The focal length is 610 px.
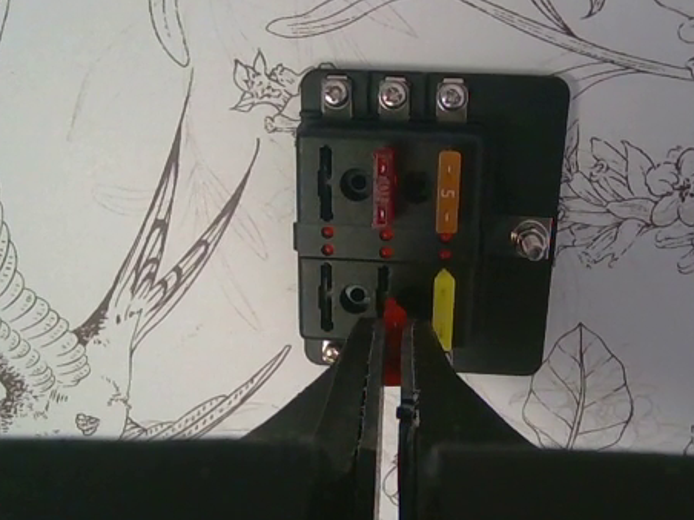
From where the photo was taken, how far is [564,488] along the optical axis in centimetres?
3.2

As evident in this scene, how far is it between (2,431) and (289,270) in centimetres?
12.0

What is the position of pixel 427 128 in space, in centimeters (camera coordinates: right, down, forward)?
(2.0, -3.3, 15.1)

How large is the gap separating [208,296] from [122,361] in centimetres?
3.8

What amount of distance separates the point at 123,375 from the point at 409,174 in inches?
4.63

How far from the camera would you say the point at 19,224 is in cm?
19.2

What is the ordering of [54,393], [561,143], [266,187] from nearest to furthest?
[561,143], [266,187], [54,393]

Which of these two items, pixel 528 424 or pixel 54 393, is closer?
pixel 528 424

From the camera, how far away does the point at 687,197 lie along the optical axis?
15.8cm

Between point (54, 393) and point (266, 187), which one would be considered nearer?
point (266, 187)

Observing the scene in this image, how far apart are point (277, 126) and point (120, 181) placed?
50mm

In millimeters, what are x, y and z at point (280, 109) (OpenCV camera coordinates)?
(-18, -42, 169)

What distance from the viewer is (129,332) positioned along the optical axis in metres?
0.196

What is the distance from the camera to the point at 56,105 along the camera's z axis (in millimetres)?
179

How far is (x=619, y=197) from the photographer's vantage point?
161 mm

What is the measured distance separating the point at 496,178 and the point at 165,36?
98 millimetres

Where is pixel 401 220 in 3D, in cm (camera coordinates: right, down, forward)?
(1.4, -1.0, 15.1)

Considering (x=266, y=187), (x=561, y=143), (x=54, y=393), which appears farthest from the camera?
(x=54, y=393)

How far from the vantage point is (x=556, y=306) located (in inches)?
6.78

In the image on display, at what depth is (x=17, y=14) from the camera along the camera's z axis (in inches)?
6.82

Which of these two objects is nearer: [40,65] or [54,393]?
[40,65]

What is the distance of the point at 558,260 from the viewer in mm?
168

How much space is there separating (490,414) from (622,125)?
0.105m
